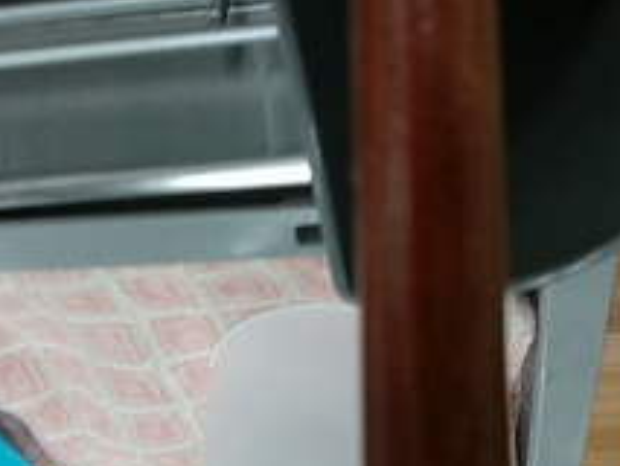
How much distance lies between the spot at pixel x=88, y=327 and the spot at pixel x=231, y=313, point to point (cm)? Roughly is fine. Straight line: 4 centimeters.
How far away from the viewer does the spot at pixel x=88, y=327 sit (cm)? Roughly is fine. Approximately 26 centimeters.
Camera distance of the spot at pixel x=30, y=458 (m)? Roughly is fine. I'd say 0.33 meters.
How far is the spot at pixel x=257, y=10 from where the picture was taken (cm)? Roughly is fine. 20 centimeters, roughly.
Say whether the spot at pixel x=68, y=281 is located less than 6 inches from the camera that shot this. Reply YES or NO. NO
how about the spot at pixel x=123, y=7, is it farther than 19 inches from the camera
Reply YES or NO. NO
